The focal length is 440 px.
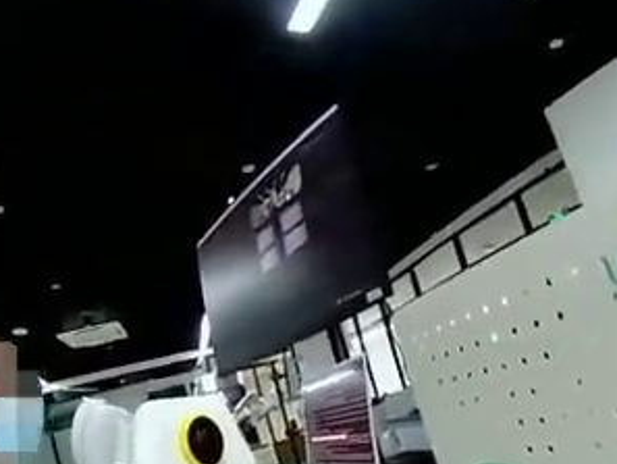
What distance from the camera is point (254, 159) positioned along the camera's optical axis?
129.61 inches

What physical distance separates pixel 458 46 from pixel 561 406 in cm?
276.4

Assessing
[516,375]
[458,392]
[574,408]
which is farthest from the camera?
[458,392]

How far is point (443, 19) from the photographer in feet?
7.816

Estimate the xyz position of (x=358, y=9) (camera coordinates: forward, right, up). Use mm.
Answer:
(2300, 181, 1276)

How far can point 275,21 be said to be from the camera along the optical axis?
2221 mm

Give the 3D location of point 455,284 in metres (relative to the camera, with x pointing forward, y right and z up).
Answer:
(0.385, 0.135, -0.047)

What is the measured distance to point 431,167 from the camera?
146.84 inches

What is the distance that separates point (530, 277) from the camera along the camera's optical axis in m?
0.298

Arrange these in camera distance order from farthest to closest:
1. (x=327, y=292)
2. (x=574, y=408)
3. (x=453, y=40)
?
1. (x=453, y=40)
2. (x=327, y=292)
3. (x=574, y=408)

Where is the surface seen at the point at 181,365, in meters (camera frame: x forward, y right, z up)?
(5.722, -1.831, -1.686)

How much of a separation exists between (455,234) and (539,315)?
176.65 inches

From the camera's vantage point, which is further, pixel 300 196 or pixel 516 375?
pixel 300 196

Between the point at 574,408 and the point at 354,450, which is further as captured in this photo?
the point at 354,450

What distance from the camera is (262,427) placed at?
4.688m

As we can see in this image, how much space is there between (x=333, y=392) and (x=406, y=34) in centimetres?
229.0

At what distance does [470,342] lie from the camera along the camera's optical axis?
0.371 m

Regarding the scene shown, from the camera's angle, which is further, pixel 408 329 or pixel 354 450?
pixel 354 450

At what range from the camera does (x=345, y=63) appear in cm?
267.3

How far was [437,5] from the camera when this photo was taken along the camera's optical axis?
2280mm

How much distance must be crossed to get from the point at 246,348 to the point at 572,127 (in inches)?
108.39

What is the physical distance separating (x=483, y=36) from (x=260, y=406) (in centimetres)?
413.4

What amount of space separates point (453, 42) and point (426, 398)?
262.4 centimetres
